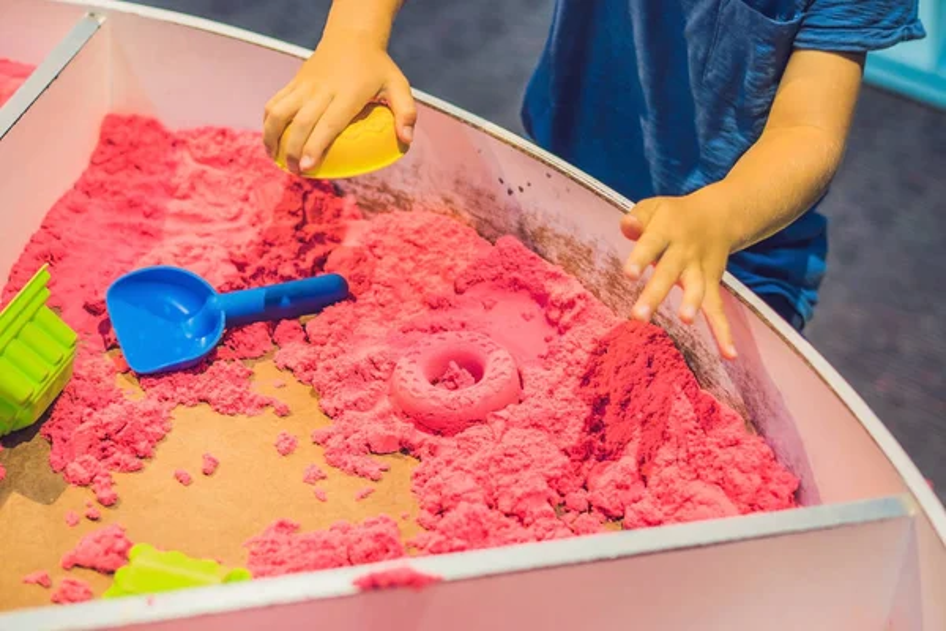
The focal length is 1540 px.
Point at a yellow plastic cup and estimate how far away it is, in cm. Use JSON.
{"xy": [357, 147], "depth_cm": 99.4}
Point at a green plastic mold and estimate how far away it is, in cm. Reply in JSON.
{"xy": [167, 573], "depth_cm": 86.1}
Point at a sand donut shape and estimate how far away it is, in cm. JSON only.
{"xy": [454, 380], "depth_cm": 101.2}
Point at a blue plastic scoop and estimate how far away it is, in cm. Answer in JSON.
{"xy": [197, 313], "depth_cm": 104.8}
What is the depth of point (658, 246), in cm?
87.9
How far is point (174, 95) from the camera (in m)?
1.204
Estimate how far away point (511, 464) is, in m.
0.946
